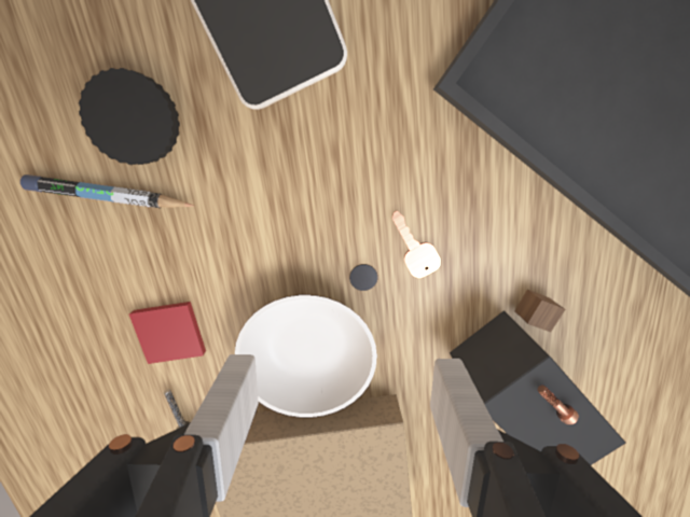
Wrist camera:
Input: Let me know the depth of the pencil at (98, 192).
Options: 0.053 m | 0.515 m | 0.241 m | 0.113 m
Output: 0.241 m
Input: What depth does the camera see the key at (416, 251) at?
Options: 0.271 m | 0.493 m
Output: 0.271 m
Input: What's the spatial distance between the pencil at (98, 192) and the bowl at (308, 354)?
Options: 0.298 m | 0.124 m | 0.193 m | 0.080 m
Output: 0.193 m
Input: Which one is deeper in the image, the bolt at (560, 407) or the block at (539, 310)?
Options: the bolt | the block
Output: the block
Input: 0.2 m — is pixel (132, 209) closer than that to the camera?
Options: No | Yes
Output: No
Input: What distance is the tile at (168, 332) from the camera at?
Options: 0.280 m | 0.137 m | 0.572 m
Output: 0.280 m
